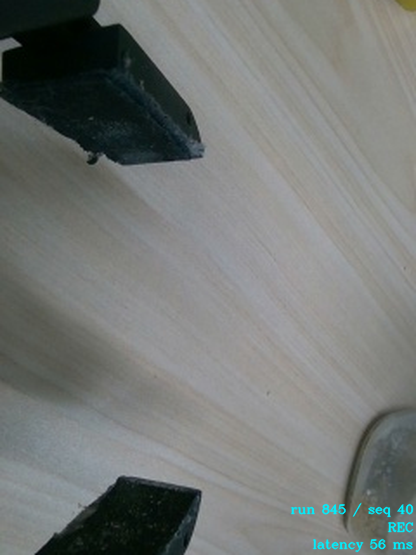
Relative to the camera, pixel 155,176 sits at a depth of 119 millimetres.
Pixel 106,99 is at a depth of 65 millimetres.
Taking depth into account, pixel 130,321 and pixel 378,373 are 135 millimetres apart.
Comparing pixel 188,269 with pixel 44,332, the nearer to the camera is pixel 44,332.
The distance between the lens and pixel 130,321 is 121 millimetres.
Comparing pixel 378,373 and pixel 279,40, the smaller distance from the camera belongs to pixel 279,40.
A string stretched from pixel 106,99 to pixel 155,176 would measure 55 millimetres.
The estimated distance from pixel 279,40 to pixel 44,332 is 127 millimetres.
